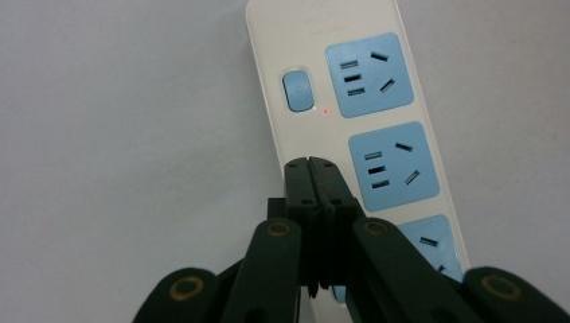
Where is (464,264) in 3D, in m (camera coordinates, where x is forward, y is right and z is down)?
(0.130, 0.081, 0.046)

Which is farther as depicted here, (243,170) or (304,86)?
(243,170)

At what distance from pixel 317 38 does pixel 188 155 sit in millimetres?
87

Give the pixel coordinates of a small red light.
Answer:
(326, 111)

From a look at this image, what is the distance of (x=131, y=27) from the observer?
0.522 ft

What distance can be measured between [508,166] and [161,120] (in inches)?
7.54

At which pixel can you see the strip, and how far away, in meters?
[269,55], 0.131 meters

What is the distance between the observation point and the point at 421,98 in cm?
13.4

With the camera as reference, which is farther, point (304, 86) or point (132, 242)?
point (132, 242)

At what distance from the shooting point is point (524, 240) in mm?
158

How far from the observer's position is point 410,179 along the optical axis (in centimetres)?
13.3

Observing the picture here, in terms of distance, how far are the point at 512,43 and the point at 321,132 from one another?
0.131 m

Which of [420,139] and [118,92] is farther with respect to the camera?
[118,92]

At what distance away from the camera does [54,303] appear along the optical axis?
147 mm

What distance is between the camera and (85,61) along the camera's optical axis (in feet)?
0.516

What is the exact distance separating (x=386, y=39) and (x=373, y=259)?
10.8 centimetres

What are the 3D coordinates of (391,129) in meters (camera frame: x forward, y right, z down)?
(0.133, 0.049, -0.015)

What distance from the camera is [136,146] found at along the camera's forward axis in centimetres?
15.4

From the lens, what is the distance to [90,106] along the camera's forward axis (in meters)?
0.155
